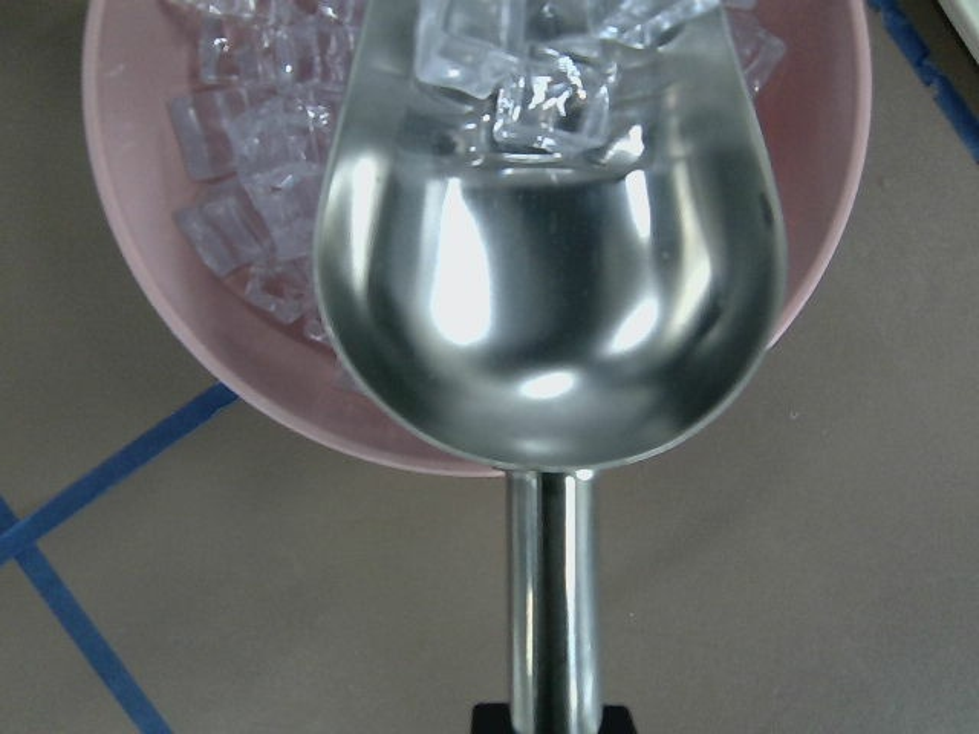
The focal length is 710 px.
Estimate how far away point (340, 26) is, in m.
0.213
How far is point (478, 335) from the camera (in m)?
0.135
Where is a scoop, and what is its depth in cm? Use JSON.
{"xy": [556, 317], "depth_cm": 13.5}
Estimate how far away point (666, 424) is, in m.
0.134
